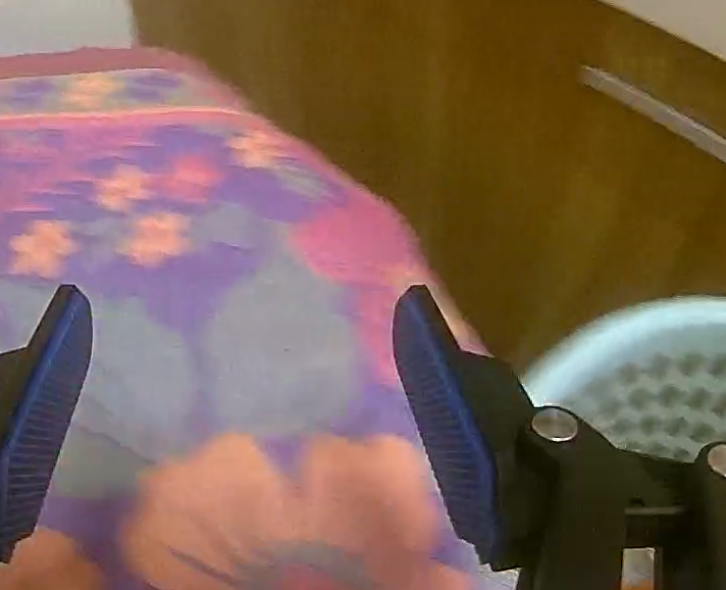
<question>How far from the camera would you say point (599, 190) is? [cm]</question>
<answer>36.0 centimeters</answer>
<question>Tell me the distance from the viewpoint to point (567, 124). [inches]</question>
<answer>13.7 inches</answer>
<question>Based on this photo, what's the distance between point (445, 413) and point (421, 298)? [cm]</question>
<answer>2.8 centimeters</answer>
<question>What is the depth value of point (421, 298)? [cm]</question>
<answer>12.0 centimeters</answer>
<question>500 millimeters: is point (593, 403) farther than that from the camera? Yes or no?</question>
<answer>no</answer>
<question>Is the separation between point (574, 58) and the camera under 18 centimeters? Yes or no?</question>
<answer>no</answer>
